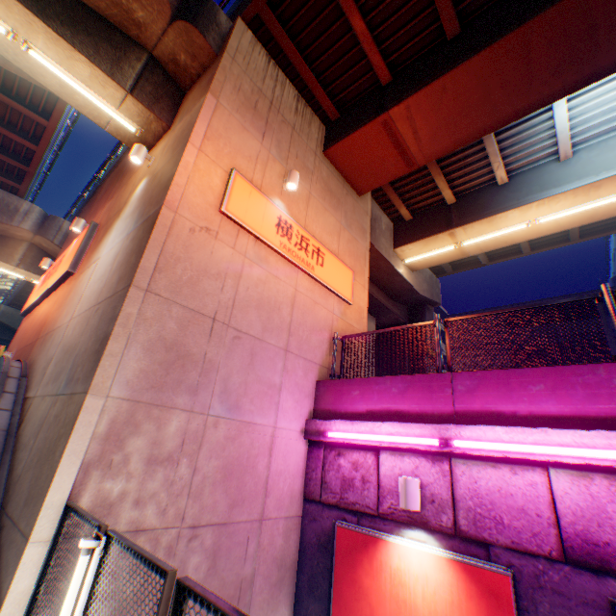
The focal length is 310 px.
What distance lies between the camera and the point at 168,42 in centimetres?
723

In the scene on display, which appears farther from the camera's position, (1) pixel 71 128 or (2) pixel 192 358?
(1) pixel 71 128

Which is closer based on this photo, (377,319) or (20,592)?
(20,592)

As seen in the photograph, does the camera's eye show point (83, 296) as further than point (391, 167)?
No

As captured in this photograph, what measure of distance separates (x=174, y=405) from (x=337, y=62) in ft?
31.7

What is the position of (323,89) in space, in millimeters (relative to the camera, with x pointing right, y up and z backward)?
(477, 6553, -9258)

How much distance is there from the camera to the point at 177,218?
514 centimetres

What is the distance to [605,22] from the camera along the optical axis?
6035 millimetres

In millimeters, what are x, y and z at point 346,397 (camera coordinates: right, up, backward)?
(805, -1838, -6359)

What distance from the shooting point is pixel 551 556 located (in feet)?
12.0

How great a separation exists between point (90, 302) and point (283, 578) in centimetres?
601

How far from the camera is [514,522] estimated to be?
13.0 feet

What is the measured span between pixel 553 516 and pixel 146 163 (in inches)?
410

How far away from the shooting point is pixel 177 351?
185 inches

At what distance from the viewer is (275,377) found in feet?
20.1

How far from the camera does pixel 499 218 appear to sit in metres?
10.9

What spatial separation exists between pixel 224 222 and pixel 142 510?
4689 mm

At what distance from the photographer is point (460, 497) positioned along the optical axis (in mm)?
4438

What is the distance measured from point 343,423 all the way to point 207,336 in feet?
9.96

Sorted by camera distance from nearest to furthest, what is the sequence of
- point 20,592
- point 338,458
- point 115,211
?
point 20,592 < point 338,458 < point 115,211

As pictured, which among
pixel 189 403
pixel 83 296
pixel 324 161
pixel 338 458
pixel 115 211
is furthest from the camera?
pixel 324 161

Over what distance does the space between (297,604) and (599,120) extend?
14.3 metres

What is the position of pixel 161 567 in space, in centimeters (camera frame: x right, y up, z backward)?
(-95, -168, -199)
